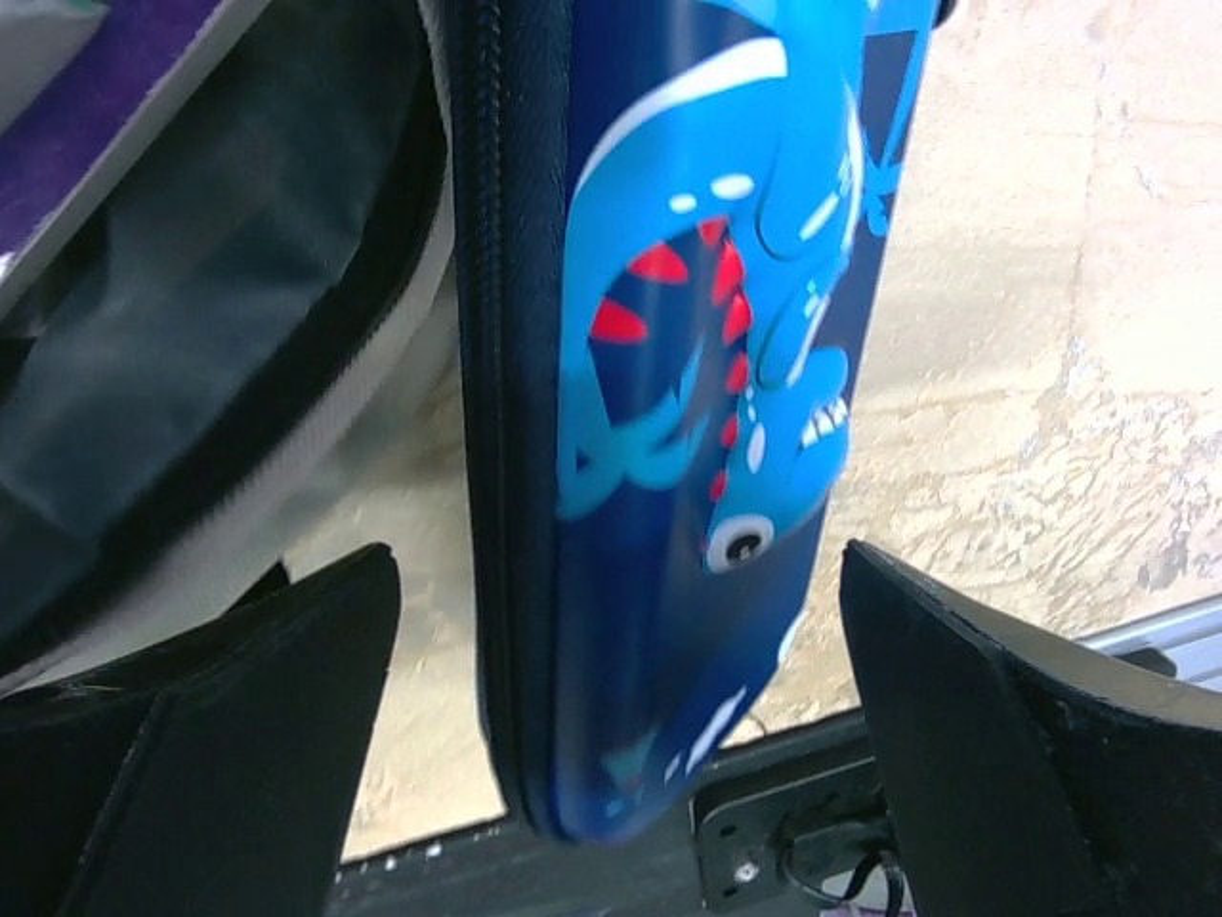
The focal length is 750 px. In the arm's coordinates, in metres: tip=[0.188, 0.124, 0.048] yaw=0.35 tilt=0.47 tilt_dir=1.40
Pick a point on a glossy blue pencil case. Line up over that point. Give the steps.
Glossy blue pencil case: at (707, 383)
Where the gripper would land: (619, 560)
Error right in the image ≈ 0.004 m
Error up in the image ≈ 0.050 m
Image right, in the arm's axes = (cos(yaw), sin(yaw)) = (cos(0.35), sin(0.35)) = (0.939, 0.343)
Image up, in the arm's axes = (-sin(yaw), cos(yaw)) = (-0.343, 0.939)
Move = error right × image right + error up × image up = 0.004 × (0.939, 0.343) + 0.050 × (-0.343, 0.939) = (-0.013, 0.048) m
New position = tip + move = (0.188, 0.124) + (-0.013, 0.048) = (0.175, 0.172) m
Length of the move = √((-0.013)² + 0.048²) = 0.050 m
Lined up already (within 0.02 m)? 0.050 ≥ 0.02, so no
